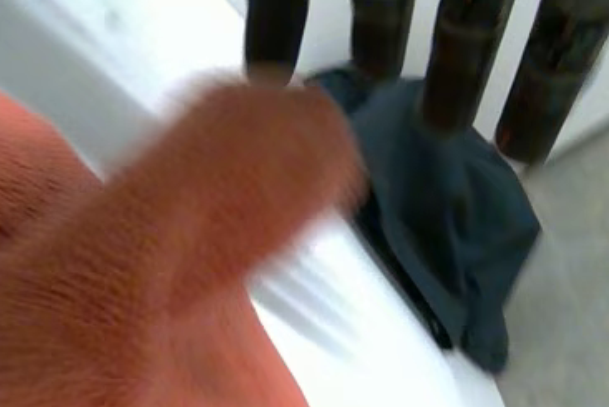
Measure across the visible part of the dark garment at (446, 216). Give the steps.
True span: about 28.1 cm
Endpoints: (342, 68), (505, 300)
Span in the image = sqrt((505 - 342)^2 + (300 - 68)^2) = 284 px
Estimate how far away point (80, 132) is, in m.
0.302
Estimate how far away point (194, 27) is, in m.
0.505
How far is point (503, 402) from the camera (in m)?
0.729
